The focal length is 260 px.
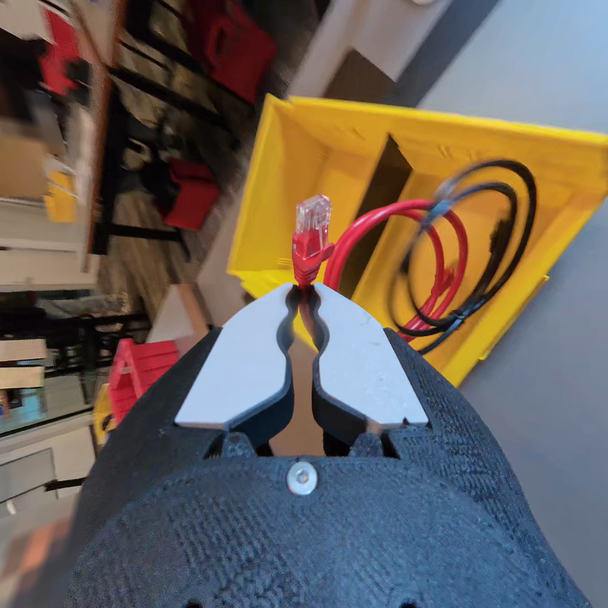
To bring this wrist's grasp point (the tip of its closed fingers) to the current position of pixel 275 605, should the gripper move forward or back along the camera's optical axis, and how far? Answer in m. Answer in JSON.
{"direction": "back", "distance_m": 0.108}

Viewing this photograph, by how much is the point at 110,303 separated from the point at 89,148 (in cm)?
267.3

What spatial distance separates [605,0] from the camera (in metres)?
0.18

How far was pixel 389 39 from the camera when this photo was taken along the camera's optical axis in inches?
11.28

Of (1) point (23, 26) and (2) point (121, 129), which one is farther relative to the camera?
(1) point (23, 26)

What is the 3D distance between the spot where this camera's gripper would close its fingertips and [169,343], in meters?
0.59

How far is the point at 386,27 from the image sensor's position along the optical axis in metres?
0.29

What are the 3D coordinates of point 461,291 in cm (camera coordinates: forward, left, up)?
(25.7, -15.8, 1.3)

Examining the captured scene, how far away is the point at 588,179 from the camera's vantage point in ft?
0.51

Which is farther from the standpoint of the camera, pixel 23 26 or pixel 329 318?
pixel 23 26

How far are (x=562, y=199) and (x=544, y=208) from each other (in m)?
0.02

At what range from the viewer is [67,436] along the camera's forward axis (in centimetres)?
443.1

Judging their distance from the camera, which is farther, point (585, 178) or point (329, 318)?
point (585, 178)

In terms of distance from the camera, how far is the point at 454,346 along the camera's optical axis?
0.866ft

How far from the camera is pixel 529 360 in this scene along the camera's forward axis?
230mm

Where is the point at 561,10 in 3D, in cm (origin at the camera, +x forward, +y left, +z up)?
(20.0, -20.2, 23.0)

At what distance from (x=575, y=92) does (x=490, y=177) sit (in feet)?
0.26

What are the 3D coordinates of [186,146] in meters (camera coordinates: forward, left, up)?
(2.024, 0.929, 1.253)

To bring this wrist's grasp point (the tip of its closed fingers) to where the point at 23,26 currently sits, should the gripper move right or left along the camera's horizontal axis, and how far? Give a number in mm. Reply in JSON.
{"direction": "left", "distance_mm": 1937}

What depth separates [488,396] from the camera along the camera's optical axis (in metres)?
0.25

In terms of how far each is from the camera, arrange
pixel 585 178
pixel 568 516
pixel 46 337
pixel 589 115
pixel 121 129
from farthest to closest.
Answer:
pixel 46 337
pixel 121 129
pixel 568 516
pixel 589 115
pixel 585 178

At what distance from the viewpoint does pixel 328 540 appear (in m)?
0.04

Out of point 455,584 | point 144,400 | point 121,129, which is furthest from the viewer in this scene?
point 121,129

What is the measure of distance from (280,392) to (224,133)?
2.09m

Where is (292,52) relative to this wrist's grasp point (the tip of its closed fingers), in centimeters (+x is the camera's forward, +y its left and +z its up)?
(112.8, 5.9, 124.7)

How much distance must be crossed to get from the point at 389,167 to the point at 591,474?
0.31 m

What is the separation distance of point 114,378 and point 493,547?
0.83m
